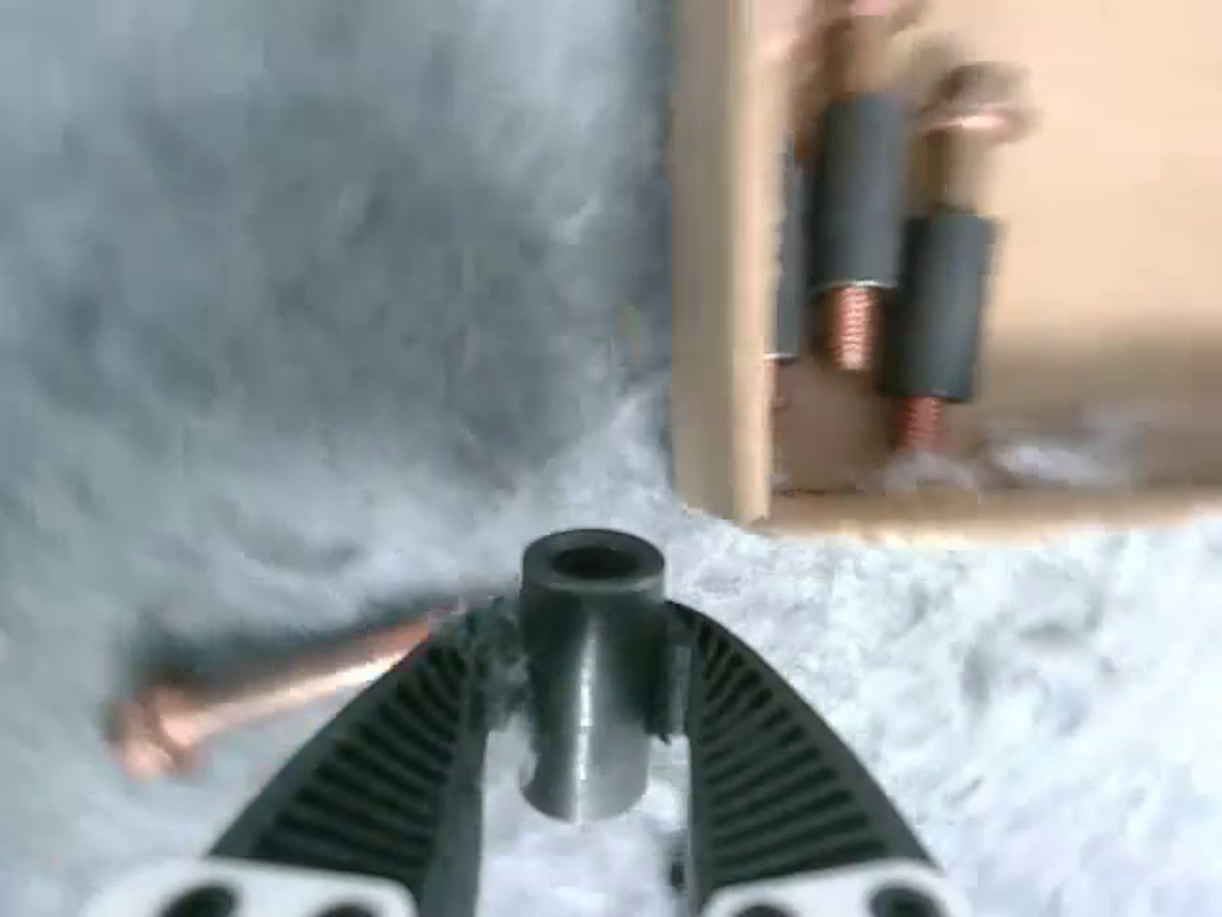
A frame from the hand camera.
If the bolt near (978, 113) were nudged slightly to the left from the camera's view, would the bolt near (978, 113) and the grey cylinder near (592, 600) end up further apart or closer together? closer together
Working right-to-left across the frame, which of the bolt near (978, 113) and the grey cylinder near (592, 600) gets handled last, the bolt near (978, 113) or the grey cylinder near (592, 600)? the grey cylinder
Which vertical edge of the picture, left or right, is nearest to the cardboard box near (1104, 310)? right
